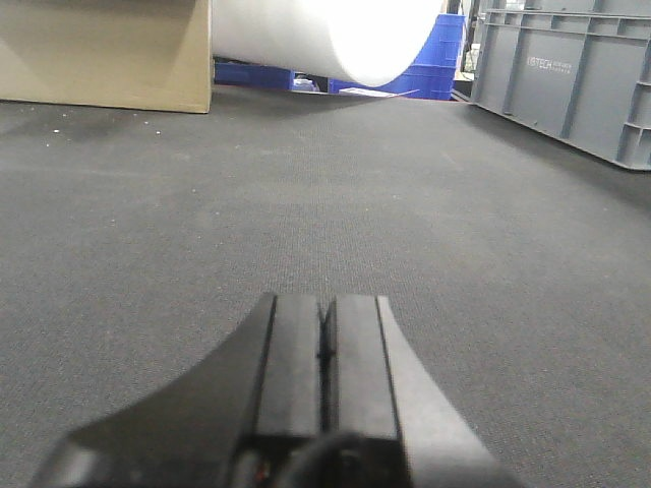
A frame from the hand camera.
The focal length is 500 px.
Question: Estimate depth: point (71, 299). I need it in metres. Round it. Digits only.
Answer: 0.36

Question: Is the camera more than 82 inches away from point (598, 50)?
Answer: nope

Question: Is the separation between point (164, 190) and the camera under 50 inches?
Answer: yep

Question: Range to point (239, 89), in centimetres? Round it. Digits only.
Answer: 124

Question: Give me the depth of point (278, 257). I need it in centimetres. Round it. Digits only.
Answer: 44

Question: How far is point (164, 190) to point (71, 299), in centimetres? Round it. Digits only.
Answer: 23

